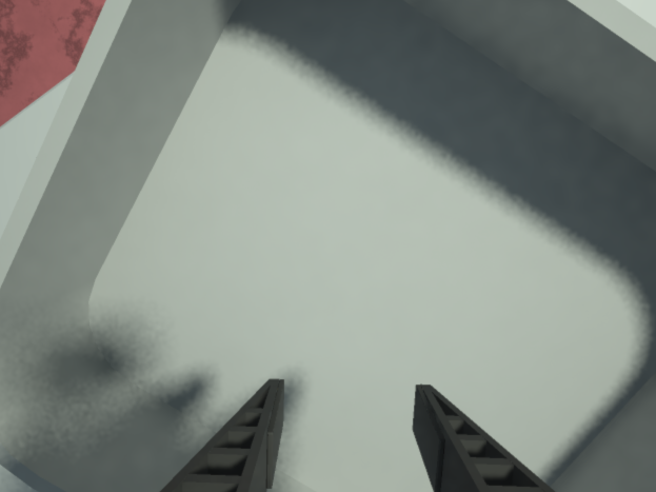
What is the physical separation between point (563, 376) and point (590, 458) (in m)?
0.049

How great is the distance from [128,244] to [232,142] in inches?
3.22

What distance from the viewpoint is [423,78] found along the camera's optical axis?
20.5cm

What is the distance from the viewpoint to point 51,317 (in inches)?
8.21

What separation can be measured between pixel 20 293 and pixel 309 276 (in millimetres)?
130

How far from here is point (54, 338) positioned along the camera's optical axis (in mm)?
214

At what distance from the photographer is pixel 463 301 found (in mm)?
227

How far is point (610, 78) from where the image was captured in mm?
154

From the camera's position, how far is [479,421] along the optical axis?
0.241m

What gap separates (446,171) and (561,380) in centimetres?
13.4

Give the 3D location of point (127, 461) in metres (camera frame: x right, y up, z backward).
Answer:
(-0.098, -0.106, -0.204)

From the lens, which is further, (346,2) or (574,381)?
(574,381)

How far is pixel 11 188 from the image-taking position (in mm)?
232

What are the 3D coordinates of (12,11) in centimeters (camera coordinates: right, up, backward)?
(-81.3, 60.4, -107.6)

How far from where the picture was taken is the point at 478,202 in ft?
0.707

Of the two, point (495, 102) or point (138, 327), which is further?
point (138, 327)

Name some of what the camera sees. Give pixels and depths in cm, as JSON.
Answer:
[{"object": "bin", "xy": [339, 244], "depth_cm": 22.4}]

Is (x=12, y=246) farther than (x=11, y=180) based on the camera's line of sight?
No
